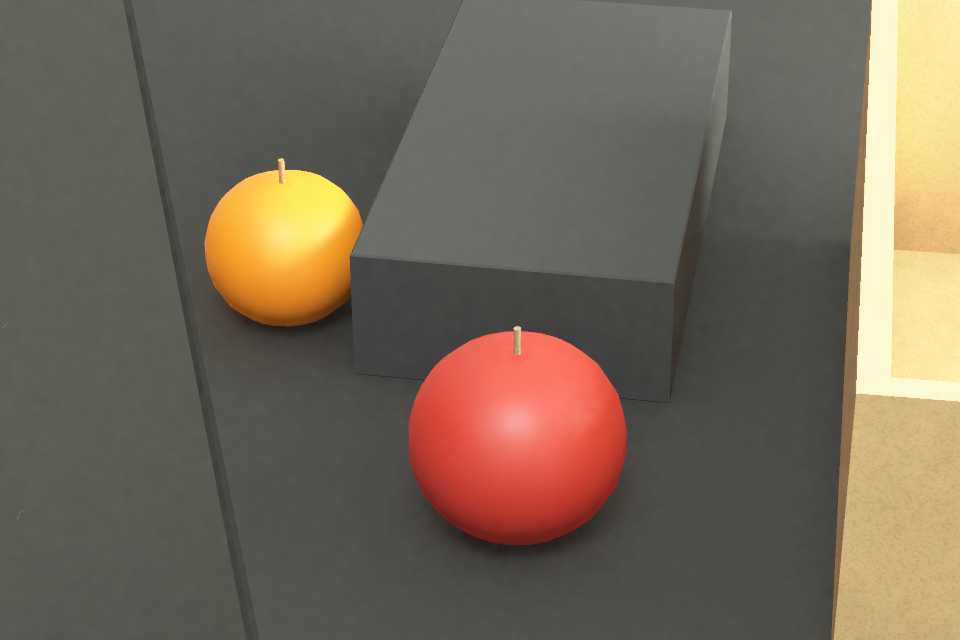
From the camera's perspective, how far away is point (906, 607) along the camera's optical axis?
2.500ft

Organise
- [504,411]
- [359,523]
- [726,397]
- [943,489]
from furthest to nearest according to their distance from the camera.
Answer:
[726,397]
[359,523]
[504,411]
[943,489]

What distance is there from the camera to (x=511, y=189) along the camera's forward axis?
964 mm

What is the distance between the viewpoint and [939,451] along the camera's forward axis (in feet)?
2.392

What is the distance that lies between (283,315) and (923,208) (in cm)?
27.5

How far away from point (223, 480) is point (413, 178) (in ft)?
0.515

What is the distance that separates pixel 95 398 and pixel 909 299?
1.519 meters

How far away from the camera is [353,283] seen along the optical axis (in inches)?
36.53

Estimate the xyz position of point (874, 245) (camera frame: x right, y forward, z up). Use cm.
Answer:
(13.1, 79.7, 2.5)

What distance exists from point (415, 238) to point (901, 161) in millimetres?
216

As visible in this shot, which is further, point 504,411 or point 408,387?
point 408,387

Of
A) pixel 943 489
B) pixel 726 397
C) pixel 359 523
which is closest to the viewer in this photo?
pixel 943 489

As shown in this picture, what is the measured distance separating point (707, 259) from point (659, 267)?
0.117 metres

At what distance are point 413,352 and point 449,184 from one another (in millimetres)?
74

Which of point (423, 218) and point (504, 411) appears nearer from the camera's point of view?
point (504, 411)

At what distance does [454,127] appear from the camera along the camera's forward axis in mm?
1010

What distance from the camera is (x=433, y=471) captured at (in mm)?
828

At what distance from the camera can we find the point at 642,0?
1.249m

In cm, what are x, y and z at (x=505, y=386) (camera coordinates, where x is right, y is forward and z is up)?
(0.9, 81.9, -2.3)

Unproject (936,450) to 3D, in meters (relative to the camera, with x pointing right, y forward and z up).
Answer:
(0.139, 0.729, -0.040)

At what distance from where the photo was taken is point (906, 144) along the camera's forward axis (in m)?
0.997

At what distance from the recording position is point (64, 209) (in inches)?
107.27
